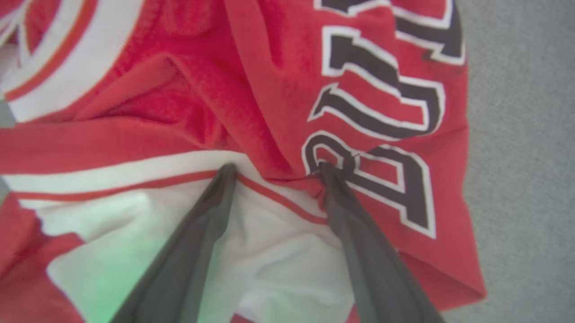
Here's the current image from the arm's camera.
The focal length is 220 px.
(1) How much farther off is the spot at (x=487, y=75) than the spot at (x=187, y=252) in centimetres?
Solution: 3.7 cm
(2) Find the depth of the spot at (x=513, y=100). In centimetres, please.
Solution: 10.6 cm
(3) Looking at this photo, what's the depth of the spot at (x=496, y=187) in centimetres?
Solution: 11.3 cm
